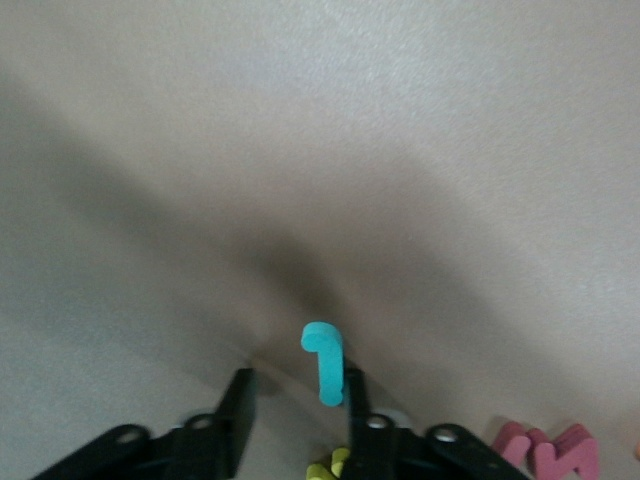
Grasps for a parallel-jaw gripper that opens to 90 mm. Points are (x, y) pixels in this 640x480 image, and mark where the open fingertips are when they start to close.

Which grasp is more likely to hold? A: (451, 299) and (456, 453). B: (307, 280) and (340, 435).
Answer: B

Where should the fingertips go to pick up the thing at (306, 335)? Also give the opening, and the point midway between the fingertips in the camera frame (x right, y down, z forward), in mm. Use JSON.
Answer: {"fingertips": [[279, 364], [372, 360]], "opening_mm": 37, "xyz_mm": [1, 47, 153]}

